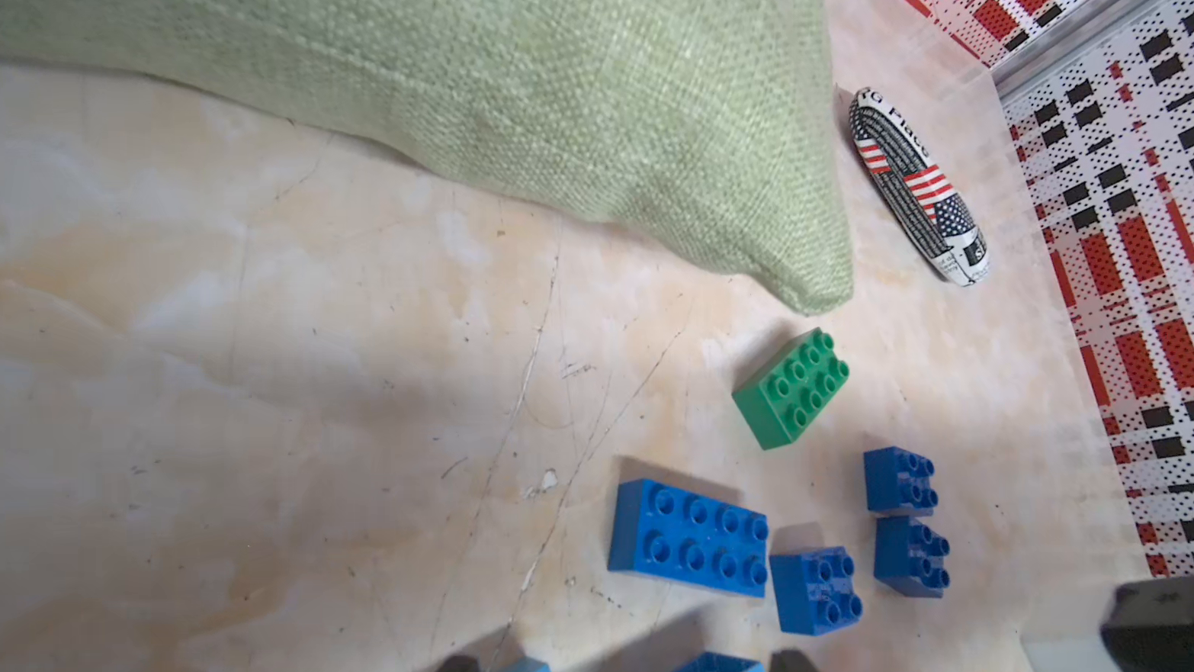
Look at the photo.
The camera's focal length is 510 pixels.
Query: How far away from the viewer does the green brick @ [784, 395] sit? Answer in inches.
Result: 9.6 inches
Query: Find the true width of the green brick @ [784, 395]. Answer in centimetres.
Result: 3.4 centimetres
